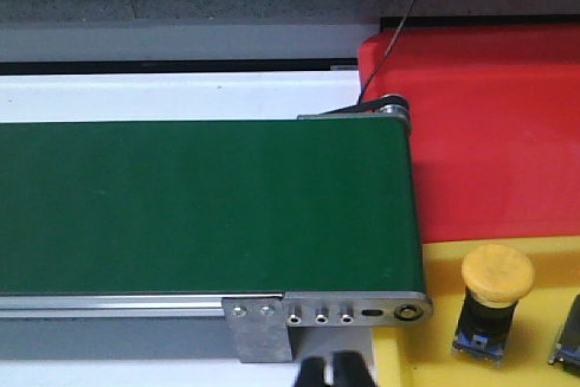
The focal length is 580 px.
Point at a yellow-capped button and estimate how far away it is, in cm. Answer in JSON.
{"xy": [497, 272], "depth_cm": 30.8}
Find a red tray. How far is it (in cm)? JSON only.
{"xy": [555, 130], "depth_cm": 49.5}
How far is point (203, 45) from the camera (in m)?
0.558
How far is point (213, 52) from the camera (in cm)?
56.4
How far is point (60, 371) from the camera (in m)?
0.368
